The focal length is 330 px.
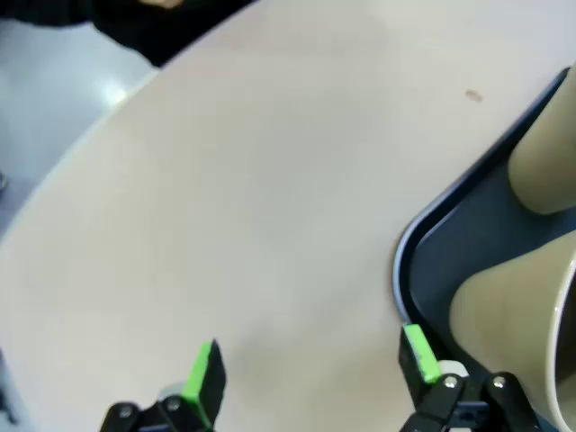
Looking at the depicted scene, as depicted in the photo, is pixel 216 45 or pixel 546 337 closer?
pixel 546 337

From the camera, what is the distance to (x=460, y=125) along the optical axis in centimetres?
24.0

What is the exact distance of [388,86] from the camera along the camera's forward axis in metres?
0.259

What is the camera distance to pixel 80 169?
12.18 inches

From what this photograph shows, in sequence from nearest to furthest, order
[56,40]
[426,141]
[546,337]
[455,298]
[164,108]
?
[546,337] → [455,298] → [426,141] → [164,108] → [56,40]

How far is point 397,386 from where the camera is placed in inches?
8.34

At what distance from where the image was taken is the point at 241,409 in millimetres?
229

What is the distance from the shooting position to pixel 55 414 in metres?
0.260

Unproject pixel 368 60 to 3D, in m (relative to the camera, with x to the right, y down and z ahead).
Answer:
(0.072, -0.144, 0.267)

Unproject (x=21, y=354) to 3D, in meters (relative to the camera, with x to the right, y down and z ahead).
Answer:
(-0.336, 0.168, 0.285)

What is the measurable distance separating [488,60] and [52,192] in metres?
0.486

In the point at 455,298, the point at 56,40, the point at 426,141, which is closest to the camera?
the point at 455,298

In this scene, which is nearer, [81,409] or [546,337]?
[546,337]

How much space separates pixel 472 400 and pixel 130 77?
181.0 cm

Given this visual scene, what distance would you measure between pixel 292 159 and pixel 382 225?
89 mm

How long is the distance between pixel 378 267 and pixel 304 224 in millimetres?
64

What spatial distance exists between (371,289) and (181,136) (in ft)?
0.698

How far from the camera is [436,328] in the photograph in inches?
8.37

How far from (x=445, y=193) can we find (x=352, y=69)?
135 millimetres

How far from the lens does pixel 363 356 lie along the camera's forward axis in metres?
0.221

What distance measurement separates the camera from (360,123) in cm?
25.7

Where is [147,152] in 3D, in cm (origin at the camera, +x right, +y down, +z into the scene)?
(-13.7, -6.5, 29.3)

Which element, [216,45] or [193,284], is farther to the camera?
[216,45]
